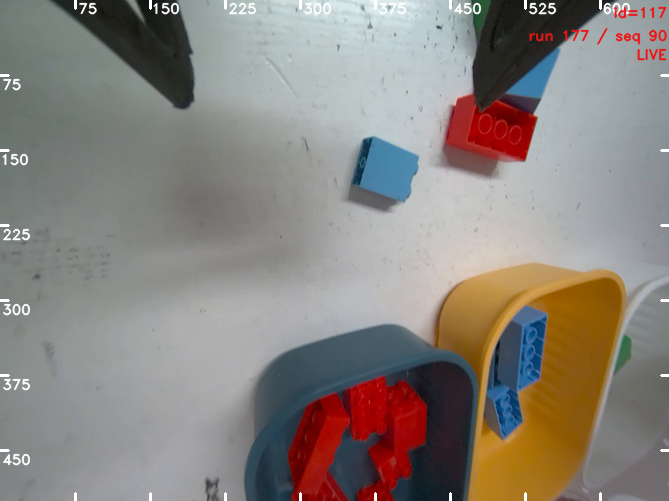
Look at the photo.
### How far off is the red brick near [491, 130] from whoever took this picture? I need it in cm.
That's 20.9cm.

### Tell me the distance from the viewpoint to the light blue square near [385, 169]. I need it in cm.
I'd say 19.2cm.

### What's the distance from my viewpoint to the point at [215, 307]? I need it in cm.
Roughly 18.8cm from the viewpoint.

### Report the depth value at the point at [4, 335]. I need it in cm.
Maybe 15.1cm.

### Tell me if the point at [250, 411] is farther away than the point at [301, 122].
yes

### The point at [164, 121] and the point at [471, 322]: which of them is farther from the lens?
It's the point at [471, 322].

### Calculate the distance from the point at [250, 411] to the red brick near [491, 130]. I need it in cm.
Just about 26.9cm.

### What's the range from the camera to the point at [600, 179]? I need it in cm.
29.9cm from the camera.

